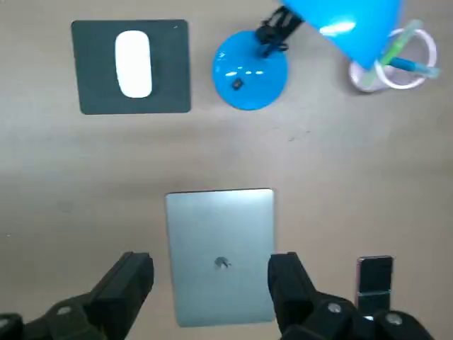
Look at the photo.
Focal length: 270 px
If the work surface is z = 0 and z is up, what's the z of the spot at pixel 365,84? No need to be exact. 0.02 metres
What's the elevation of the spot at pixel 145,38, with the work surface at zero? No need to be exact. 0.03 metres
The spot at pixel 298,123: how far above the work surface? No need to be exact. 0.00 metres
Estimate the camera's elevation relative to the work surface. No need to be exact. 0.53 metres
